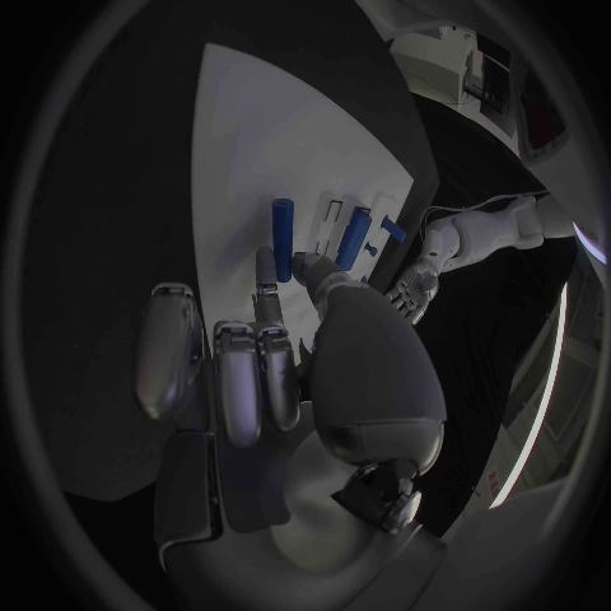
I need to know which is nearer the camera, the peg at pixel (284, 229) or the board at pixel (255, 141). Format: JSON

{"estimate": "board"}

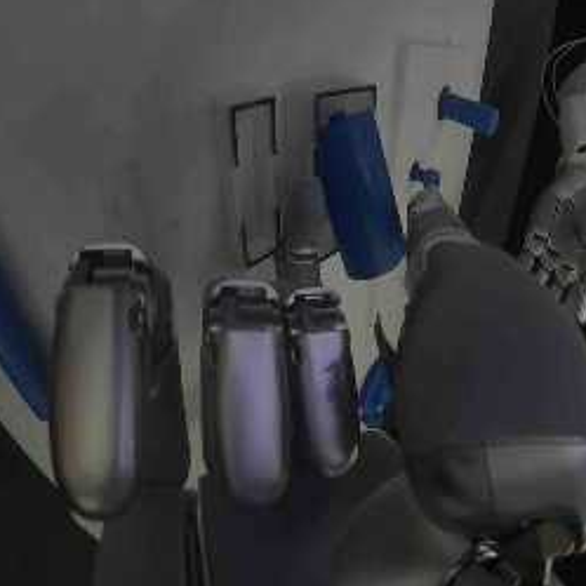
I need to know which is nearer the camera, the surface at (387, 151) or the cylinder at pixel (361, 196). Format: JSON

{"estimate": "cylinder at pixel (361, 196)"}

